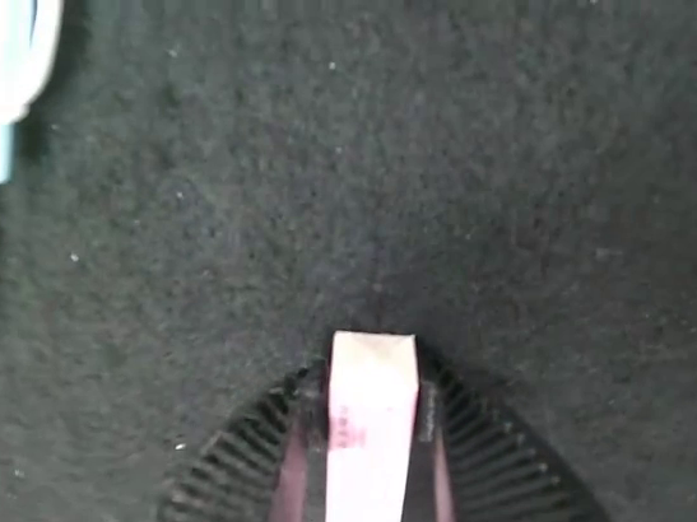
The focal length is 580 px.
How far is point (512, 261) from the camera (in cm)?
10.2
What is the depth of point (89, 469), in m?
0.143
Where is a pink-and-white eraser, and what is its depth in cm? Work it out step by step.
Position in the image: (367, 460)
Edge pixels: (326, 455), (408, 460)
Apparent span = √((408 − 326)² + (460 − 455)²) = 82 px
Actual span ≈ 1.7 cm
Distance = focal length × actual span ÷ apparent span = 580 × 1.7 ÷ 82 = 12.0 cm
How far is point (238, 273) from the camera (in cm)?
11.0
